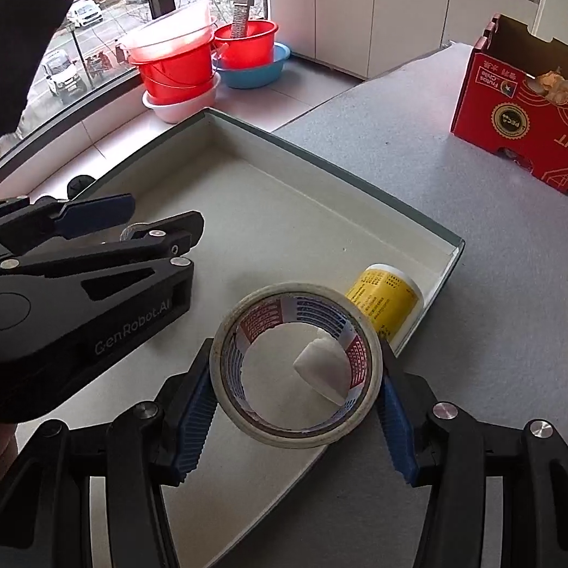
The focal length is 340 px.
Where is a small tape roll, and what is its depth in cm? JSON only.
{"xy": [281, 304], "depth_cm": 10.8}
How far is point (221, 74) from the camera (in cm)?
125.3
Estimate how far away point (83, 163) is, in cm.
111.9
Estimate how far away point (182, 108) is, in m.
1.131
